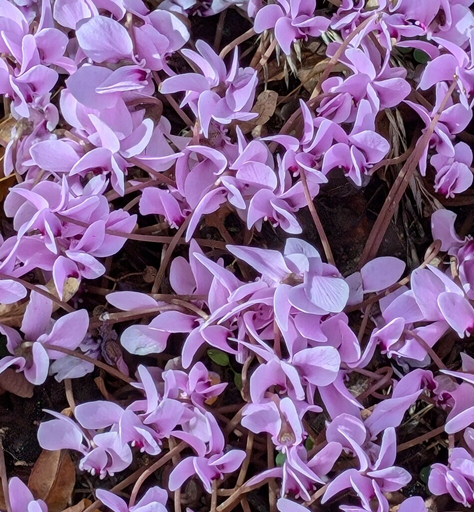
The thin brown stick seen at (x=400, y=188) — how long is it?
8.9 cm

Hey, how wide's the curved stem seen at (x=90, y=360)?
0.2 cm

Estimate the pink cyclamen flower seen at (x=215, y=88)'s real width, not how big it looks in the image.
3.5 cm

narrower than 3 cm, the cyclamen petal seen at (x=104, y=39)? Reply YES or NO.
YES

